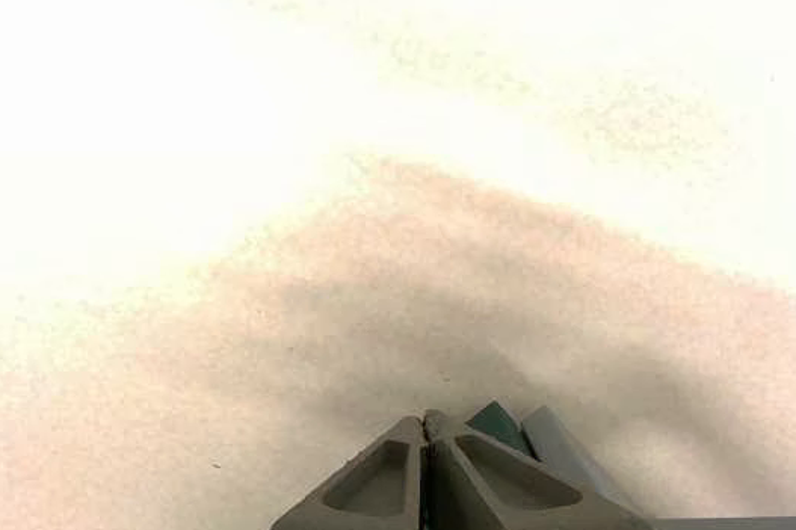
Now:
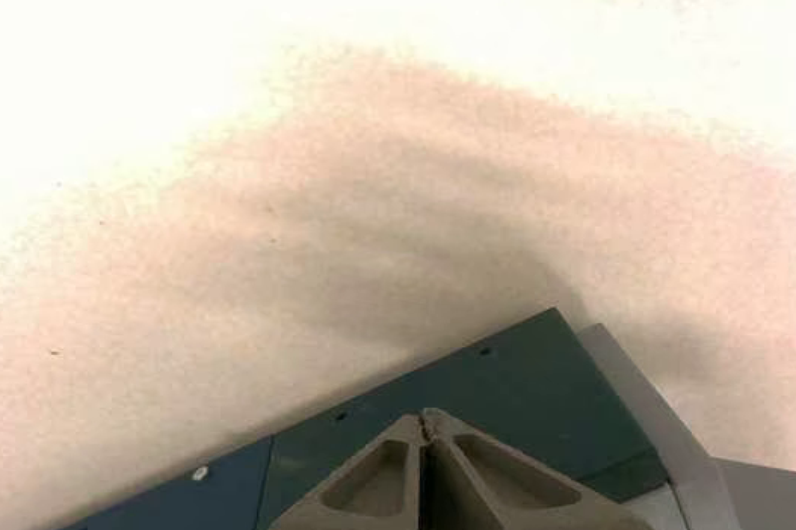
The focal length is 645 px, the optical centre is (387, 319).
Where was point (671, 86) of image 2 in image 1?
out of view
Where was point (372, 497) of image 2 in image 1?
on the gripper
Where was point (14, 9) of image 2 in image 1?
[292, 174]
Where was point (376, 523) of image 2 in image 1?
on the gripper
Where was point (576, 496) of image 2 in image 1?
on the gripper
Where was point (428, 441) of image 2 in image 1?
on the gripper
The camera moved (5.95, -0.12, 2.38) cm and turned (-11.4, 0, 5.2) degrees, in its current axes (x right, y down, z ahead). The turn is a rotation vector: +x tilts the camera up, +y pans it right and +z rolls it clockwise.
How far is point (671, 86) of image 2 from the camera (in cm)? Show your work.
Same point in image 1: out of view, so can't triangulate
Estimated depth ≈ 17.2 cm
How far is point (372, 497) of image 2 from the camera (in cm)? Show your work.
Same point in image 1: it moves with the camera, so can't triangulate
Estimated depth ≈ 9.4 cm
